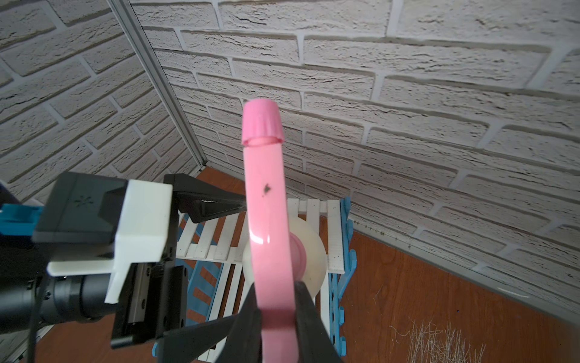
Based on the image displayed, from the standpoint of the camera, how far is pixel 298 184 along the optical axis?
64.4 centimetres

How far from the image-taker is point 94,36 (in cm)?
48.1

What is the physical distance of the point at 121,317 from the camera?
0.134 metres

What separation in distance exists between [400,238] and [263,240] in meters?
0.595

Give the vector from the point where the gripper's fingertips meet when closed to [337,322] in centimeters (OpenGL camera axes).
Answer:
(9.5, -17.1, -23.9)

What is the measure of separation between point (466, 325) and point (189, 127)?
3.003ft

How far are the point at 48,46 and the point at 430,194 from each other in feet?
2.787

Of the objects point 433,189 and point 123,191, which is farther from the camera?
point 433,189

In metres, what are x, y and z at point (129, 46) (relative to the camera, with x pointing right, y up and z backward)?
(-0.403, 0.328, -0.545)

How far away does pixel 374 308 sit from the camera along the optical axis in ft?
1.516

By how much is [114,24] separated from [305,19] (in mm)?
503

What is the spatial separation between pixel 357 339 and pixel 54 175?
78.4cm

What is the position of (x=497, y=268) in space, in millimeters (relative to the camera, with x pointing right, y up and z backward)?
(492, -190, -458)

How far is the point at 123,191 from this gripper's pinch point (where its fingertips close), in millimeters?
97

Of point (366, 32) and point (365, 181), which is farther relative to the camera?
point (365, 181)

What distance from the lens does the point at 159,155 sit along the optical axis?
714mm

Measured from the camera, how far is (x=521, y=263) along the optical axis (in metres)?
0.421

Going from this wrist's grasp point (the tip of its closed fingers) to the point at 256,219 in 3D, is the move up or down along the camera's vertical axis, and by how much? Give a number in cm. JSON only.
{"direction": "up", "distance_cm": 3.7}

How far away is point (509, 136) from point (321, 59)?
0.298 meters

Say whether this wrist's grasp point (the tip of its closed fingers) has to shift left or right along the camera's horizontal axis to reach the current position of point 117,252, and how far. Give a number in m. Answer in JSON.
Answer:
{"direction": "left", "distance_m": 0.086}

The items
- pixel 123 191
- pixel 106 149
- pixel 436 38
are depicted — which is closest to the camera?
pixel 123 191

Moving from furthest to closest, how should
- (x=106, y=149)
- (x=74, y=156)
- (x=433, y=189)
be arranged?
(x=106, y=149)
(x=74, y=156)
(x=433, y=189)

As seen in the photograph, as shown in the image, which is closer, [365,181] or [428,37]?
[428,37]

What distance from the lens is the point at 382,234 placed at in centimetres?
56.5

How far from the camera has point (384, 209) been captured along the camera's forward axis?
0.523 metres

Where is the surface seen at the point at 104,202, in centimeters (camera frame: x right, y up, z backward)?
(-9.0, -1.2, -10.5)

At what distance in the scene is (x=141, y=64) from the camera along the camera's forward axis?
0.582 metres
